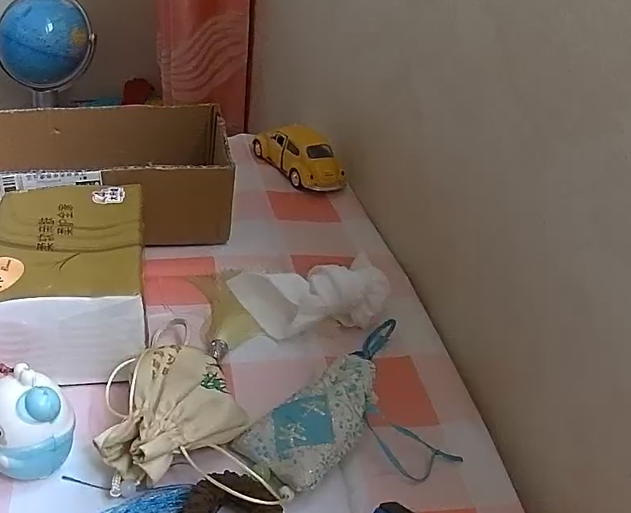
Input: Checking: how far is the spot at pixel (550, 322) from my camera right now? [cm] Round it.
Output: 29
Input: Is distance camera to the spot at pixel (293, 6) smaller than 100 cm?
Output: yep
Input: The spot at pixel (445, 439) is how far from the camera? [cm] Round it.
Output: 31
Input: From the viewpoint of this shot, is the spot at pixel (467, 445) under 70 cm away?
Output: yep
